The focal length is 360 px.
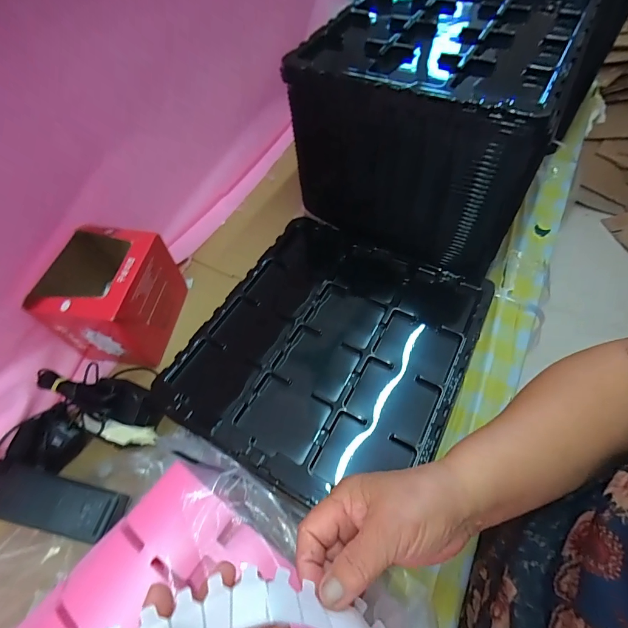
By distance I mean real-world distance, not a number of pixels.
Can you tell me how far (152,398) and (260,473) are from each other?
6.48 inches

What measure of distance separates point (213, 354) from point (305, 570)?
30.1 cm

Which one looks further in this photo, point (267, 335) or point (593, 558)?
point (267, 335)

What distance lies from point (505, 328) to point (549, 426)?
304 mm

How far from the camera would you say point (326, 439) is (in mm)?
410

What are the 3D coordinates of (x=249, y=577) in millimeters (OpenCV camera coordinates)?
(-37, 153, 206)

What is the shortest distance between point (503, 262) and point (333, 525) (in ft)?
1.702

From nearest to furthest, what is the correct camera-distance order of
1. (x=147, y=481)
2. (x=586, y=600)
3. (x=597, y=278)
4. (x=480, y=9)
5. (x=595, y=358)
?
(x=586, y=600), (x=595, y=358), (x=147, y=481), (x=480, y=9), (x=597, y=278)

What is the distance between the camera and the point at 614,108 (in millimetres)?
1560

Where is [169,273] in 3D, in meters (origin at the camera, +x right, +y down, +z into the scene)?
(-0.224, -0.062, 0.552)

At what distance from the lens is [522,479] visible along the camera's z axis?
0.249 meters

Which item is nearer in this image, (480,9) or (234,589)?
(234,589)

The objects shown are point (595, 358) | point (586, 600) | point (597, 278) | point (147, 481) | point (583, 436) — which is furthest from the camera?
point (597, 278)

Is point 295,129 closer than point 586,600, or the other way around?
point 586,600

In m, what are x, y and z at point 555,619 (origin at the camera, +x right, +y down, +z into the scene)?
(0.154, 0.195, 0.227)

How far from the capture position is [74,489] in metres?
0.407

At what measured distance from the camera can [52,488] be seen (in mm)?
403

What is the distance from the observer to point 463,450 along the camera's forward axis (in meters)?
0.260

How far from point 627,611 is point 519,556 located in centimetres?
9.8

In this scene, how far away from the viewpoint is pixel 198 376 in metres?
0.461

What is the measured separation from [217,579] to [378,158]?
1.711ft

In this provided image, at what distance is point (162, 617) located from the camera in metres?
0.204

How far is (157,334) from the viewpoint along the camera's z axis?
540 millimetres
